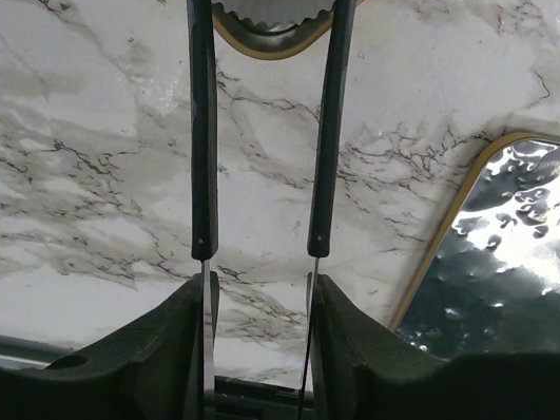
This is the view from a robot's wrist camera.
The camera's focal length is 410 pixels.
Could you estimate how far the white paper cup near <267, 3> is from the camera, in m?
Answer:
It's 0.128 meters away.
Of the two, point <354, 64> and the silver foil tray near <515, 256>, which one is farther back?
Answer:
The silver foil tray near <515, 256>.
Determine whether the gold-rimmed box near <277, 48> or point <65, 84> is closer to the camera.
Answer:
I'd say the gold-rimmed box near <277, 48>.
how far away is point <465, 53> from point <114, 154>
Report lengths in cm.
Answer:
Looks like 17.6 centimeters.
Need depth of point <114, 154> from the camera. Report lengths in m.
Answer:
0.214 meters, roughly.
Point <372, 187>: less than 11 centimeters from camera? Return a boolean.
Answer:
False
